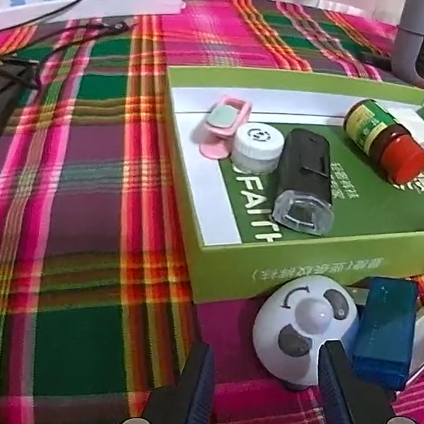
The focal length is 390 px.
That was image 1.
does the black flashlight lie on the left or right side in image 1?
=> right
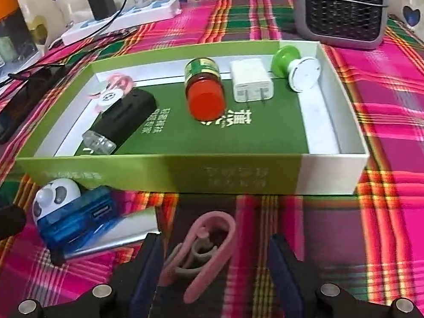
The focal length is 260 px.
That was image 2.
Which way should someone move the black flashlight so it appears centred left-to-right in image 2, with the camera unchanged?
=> right
